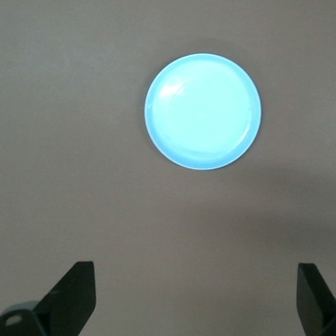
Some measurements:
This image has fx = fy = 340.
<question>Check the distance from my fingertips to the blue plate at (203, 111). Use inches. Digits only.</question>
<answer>16.5</answer>
